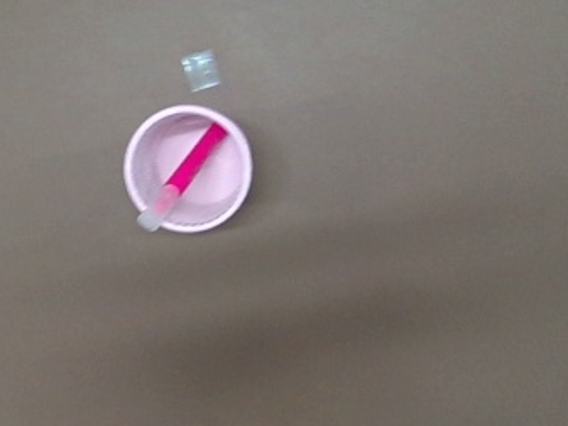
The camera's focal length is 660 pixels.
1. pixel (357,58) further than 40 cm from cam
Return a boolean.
true
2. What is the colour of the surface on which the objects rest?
Greyish brown.
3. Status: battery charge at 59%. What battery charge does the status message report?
59%.
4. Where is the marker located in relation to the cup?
Inside the cup.
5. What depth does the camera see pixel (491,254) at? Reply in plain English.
Looks like 57.4 cm.
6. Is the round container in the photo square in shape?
No, it is round.
